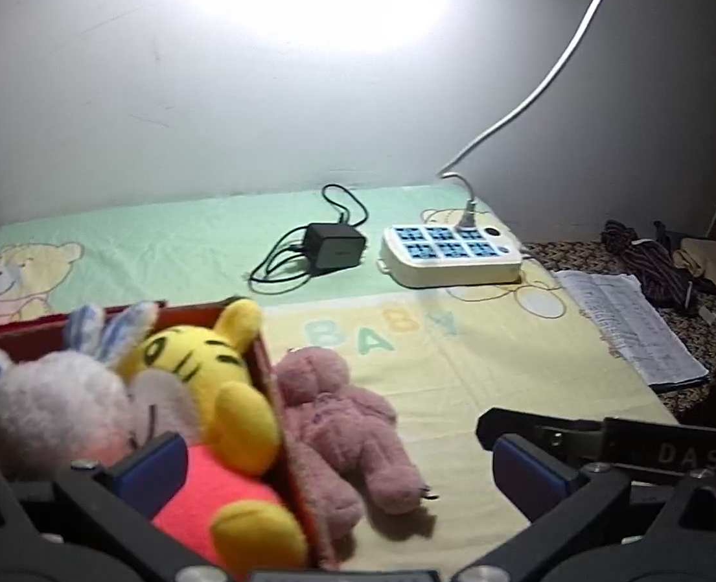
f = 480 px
[request] What's the range from the camera to the white plush located at (52, 408) in meters? Answer in a sentence.
[reply] In camera coordinates, the white plush located at (52, 408) has a depth of 0.166 m.
[request] What is the distance between the camera and the baby-print sheet located at (492, 363) in meters? Answer in a sentence.
[reply] Seen from the camera, the baby-print sheet located at (492, 363) lies at a depth of 0.458 m.
[request] does the camera sit more than 0.8 m from the black charger located at (334, 243)
(yes/no)
[reply] no
[request] How far is the white power strip located at (450, 256) located from the red box located at (6, 330) in meters? Answer in a sentence.
[reply] The white power strip located at (450, 256) and the red box located at (6, 330) are 0.450 m apart.
[request] Along the viewing direction, how far away is the white power strip located at (450, 256) in meters? Answer in a sentence.
[reply] The estimated depth of the white power strip located at (450, 256) from the camera is 0.547 m.
[request] please estimate depth for the yellow tiger located at (201, 356)
[meters] Answer in a sentence.
[reply] Looking through the camera, the yellow tiger located at (201, 356) is about 0.231 m away.
[request] what depth is the red box located at (6, 330) at
[meters] Answer in a sentence.
[reply] The red box located at (6, 330) is at a depth of 0.236 m.
[request] Out of the spot at pixel (276, 82) and the pink bear located at (343, 428), which one is the farther away? Answer in a sentence.
[reply] Of the two, the spot at pixel (276, 82) and the pink bear located at (343, 428), the farther is the spot at pixel (276, 82).
